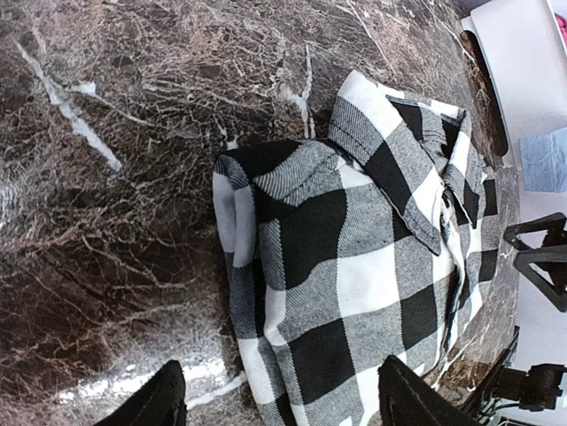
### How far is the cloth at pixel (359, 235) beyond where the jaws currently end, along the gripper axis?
6.5 centimeters.

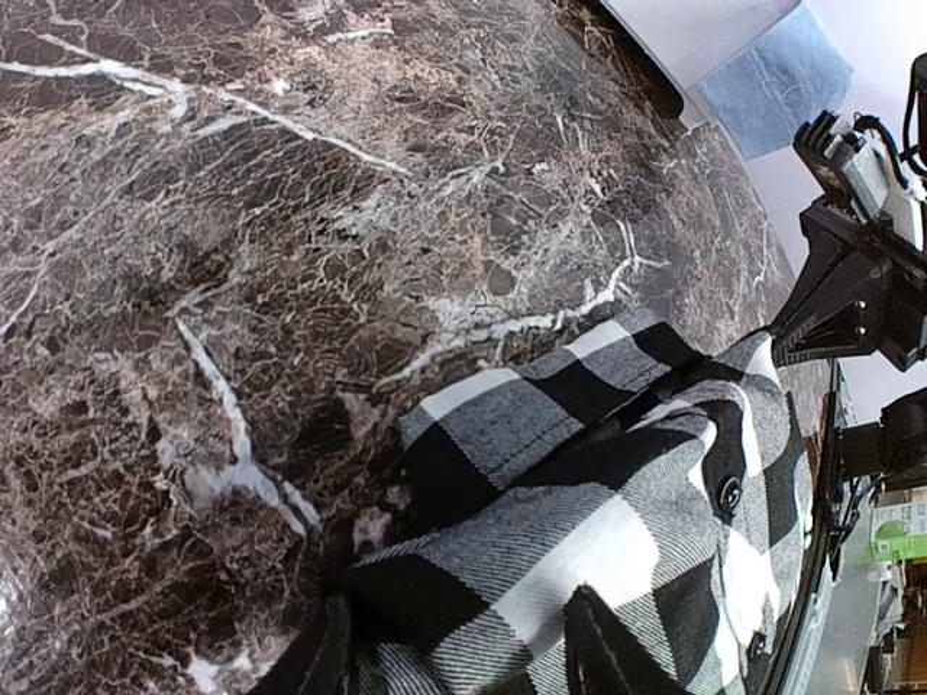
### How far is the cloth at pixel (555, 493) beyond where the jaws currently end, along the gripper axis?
2.3 centimeters.

